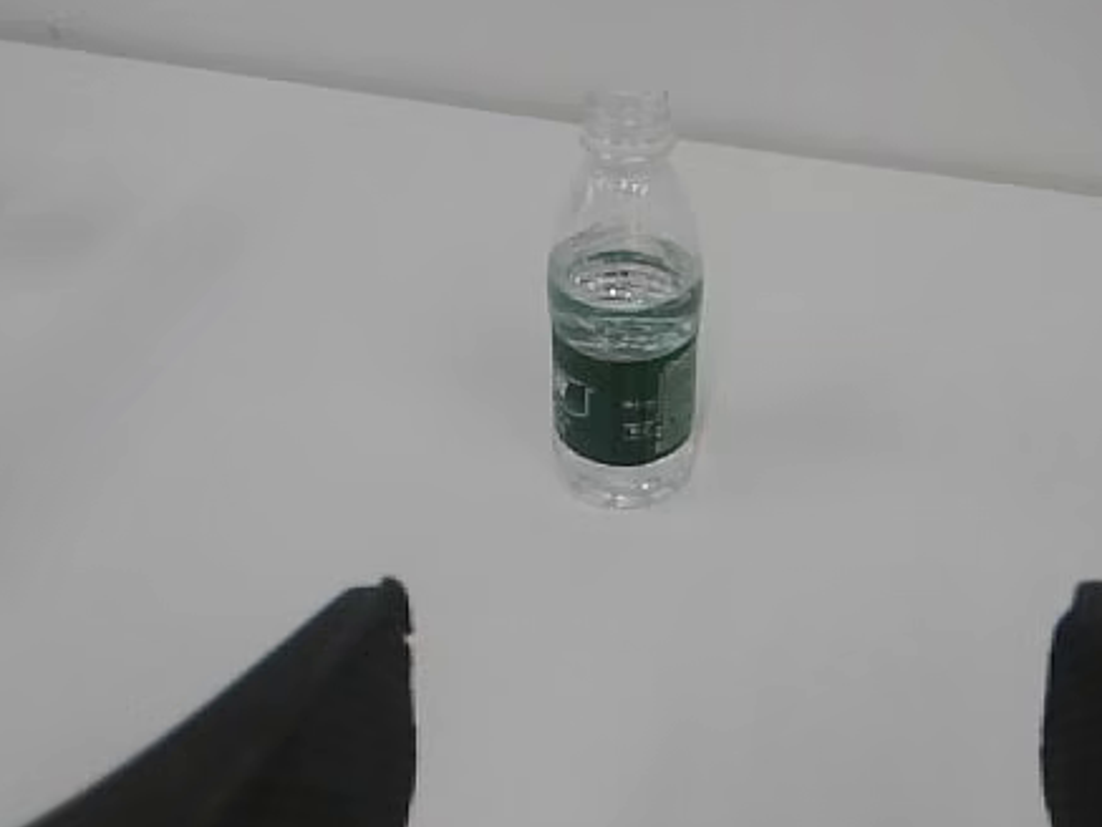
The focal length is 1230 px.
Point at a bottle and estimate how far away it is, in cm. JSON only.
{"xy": [619, 311], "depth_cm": 45.5}
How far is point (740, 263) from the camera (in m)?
0.662
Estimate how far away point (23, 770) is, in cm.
39.7
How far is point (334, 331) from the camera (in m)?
0.590
